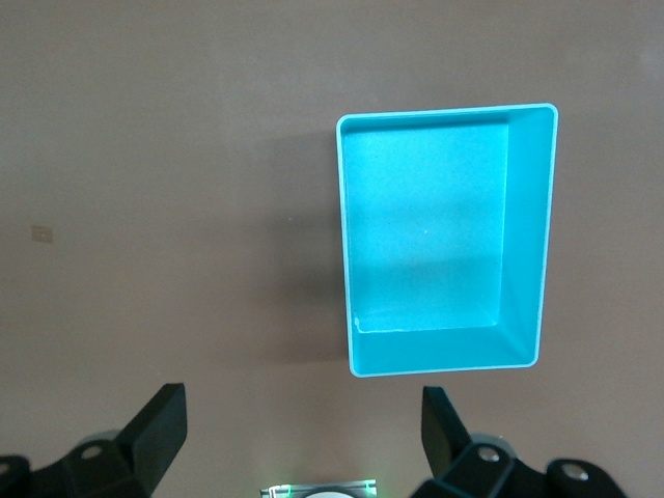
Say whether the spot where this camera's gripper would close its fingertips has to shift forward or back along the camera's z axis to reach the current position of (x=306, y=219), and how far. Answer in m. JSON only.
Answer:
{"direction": "forward", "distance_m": 0.397}

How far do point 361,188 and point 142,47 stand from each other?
331 millimetres

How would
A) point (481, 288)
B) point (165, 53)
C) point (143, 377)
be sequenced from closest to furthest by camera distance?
point (165, 53), point (481, 288), point (143, 377)

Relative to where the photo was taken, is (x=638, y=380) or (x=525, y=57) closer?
(x=525, y=57)

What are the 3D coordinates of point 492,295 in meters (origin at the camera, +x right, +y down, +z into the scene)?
(0.232, 0.066, 0.590)

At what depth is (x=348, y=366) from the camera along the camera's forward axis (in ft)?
2.04

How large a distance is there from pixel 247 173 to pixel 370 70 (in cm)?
21.0

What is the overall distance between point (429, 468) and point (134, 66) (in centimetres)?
75.2

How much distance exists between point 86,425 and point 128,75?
54.7 centimetres

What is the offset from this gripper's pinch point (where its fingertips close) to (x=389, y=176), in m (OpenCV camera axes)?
(0.085, -0.160, 0.381)

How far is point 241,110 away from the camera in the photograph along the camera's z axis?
523 millimetres

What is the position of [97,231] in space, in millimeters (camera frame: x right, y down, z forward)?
(-336, -27, 564)

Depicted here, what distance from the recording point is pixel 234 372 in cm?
62.4

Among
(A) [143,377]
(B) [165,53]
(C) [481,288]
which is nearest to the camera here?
(B) [165,53]

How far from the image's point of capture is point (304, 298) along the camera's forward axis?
0.59 metres

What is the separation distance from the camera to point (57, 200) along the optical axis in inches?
21.76

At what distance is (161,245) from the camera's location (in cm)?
57.0

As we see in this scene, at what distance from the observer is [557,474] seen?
96mm

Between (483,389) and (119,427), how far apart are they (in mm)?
592

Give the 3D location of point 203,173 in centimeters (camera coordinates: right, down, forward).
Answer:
(-17.7, -10.4, 54.4)

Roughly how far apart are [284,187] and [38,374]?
0.49m

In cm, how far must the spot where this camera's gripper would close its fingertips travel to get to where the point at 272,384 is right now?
49.7

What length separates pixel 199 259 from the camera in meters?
0.57

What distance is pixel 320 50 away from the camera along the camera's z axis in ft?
1.65

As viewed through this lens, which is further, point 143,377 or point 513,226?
point 143,377

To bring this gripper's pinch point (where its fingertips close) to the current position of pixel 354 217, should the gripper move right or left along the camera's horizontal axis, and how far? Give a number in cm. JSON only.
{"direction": "right", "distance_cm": 3.8}
